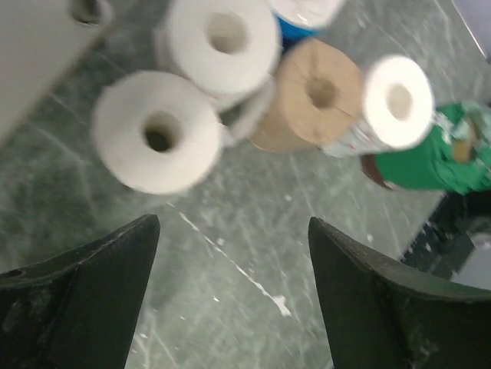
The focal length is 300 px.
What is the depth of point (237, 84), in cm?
27.7
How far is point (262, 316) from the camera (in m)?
0.41
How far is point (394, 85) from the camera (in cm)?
34.2
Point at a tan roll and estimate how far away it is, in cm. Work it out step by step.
Pixel: (316, 107)
Endpoints: (297, 149), (336, 48)
Size in pixels = √((336 - 297)² + (149 - 48)²) = 108 px
Physical size ≈ 11.3 cm
Depth = focal length × physical size / size in pixels = 300 × 11.3 / 108 = 31.4 cm
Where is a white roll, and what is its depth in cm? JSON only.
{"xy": [157, 127], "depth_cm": 28.5}
